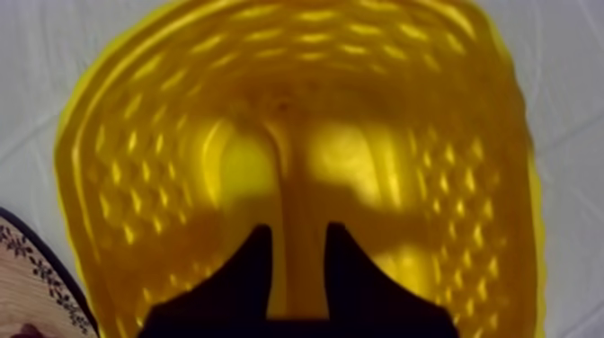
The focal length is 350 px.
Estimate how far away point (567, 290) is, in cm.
22.3
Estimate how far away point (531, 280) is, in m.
0.118
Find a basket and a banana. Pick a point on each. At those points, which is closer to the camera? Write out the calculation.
Basket: at (126, 135), depth ≈ 15.2 cm
Banana: at (249, 173), depth ≈ 21.8 cm
Comparison: 15.2 < 21.8
Closer to the camera: basket
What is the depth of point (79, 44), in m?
0.221
